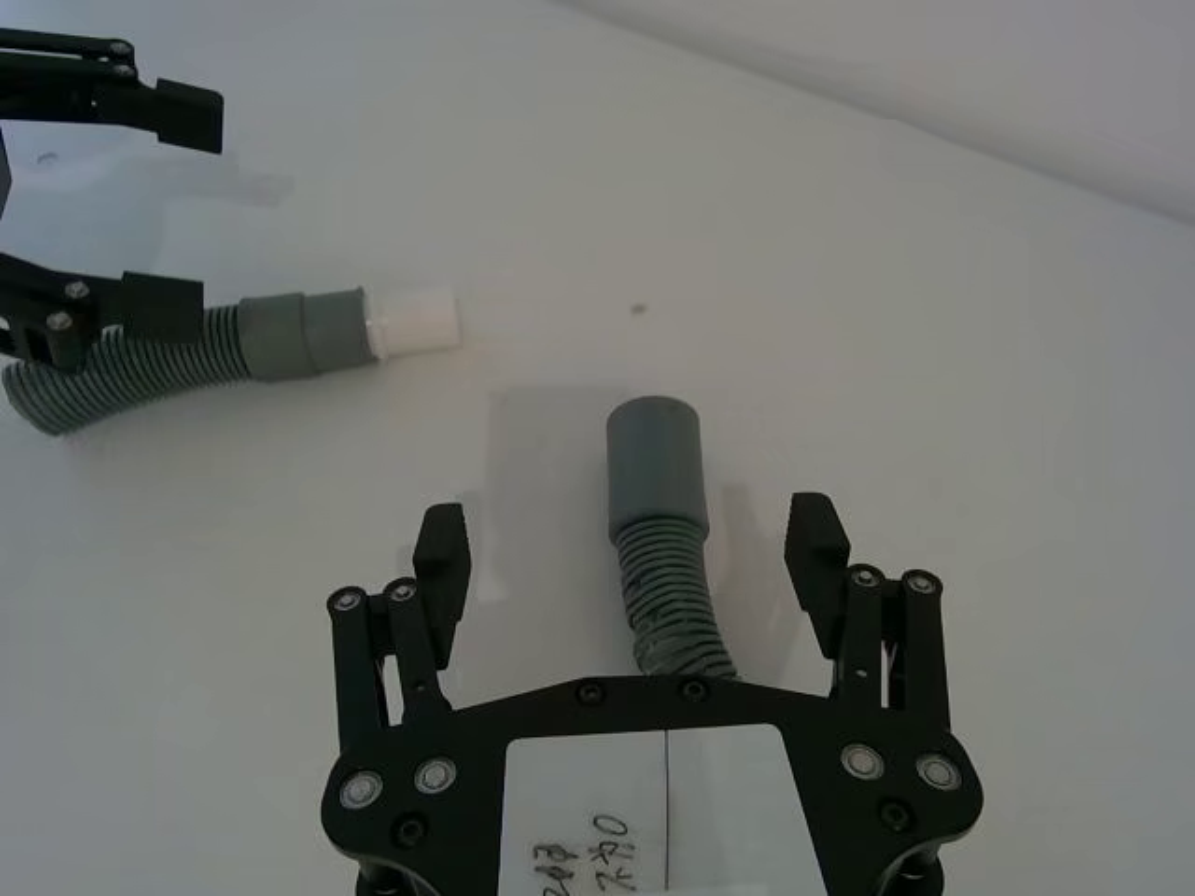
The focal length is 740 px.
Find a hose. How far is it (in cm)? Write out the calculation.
Pixel: (669, 609)
Endpoints: (615, 549), (707, 535)
Span in the image = sqrt((707 - 615)**2 + (549 - 535)**2) = 93 px
Actual span ~ 2.3 cm
Distance = focal length * actual span / span in the image = 740 * 2.3 / 93 = 18.3 cm
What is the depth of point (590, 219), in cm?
27.9
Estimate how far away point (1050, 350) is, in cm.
25.3
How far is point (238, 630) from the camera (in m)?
0.199
